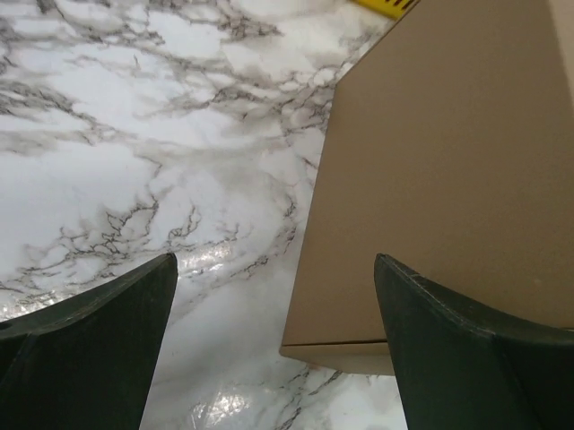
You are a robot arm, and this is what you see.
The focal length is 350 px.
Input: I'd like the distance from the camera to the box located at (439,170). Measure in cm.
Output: ~16.9 cm
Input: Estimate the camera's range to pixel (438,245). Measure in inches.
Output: ~6.0 in
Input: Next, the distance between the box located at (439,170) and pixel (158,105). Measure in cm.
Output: ~18.9 cm
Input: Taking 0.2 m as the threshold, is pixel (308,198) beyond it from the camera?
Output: Yep
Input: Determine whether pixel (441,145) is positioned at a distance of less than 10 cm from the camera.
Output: Nope
